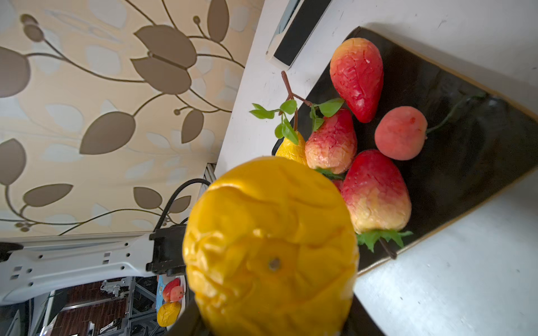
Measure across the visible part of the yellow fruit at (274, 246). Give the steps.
Physical span ≈ 6.0 cm
Opposite edges: (182, 246), (357, 246)
Apparent span = 357 − 182 = 175 px
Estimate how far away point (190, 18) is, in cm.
47.9
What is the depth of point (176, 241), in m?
0.34
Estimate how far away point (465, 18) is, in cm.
15.6
